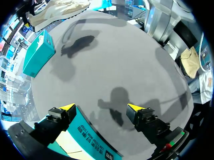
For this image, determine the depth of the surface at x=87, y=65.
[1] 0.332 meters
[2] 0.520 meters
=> 1
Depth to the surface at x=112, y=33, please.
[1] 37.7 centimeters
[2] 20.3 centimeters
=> 1
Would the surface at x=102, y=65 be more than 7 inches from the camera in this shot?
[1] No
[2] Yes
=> 2
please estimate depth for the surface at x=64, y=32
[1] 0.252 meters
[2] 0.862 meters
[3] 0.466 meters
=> 3
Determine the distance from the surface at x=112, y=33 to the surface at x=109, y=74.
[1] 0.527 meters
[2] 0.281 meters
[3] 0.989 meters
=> 2
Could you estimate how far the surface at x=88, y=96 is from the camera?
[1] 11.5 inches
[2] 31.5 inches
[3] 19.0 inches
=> 1
